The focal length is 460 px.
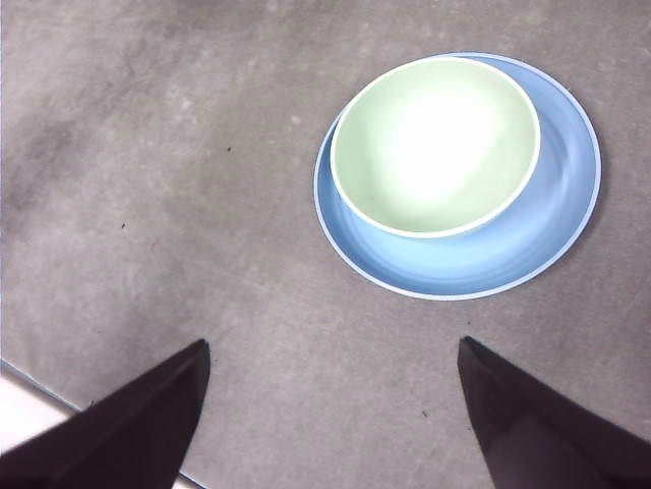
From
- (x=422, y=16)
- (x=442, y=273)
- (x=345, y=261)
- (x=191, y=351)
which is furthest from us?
(x=422, y=16)

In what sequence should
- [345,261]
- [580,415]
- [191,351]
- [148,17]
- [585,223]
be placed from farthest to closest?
[148,17]
[345,261]
[585,223]
[191,351]
[580,415]

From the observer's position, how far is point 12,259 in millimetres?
456

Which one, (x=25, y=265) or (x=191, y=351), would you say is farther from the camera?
(x=25, y=265)

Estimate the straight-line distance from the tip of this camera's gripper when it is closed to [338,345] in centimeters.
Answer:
21.8

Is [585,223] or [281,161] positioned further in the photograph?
[281,161]

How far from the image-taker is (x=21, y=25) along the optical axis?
0.599 meters

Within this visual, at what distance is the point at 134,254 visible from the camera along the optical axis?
41.5 centimetres

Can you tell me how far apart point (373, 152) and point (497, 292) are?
0.462 ft

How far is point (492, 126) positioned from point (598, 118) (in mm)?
82

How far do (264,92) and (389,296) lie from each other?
0.775ft

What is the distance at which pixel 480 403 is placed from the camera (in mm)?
106

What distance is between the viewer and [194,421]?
11.2cm

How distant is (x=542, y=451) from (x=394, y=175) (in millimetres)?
299

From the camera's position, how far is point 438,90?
34.2cm

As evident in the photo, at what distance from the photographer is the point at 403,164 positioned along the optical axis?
14.51 inches

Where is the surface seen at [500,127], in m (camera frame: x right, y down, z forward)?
(0.119, -0.082, 0.328)

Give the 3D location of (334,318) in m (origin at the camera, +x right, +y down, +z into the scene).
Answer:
(0.000, 0.057, 0.344)

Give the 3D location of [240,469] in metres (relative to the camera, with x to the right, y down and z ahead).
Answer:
(-0.065, 0.159, 0.324)

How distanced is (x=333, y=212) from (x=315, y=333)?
9.4cm

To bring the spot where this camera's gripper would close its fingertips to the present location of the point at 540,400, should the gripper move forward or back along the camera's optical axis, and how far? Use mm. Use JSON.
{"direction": "back", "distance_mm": 36}

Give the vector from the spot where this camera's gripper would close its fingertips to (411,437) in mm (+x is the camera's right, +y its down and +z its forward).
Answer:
(50, 97, 178)

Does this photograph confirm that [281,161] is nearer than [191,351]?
No

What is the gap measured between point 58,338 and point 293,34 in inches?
14.13

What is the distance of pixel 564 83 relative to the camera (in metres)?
0.360

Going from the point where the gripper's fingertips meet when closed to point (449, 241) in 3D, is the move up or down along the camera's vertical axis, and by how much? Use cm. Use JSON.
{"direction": "up", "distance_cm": 3.0}

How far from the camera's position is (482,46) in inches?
15.47
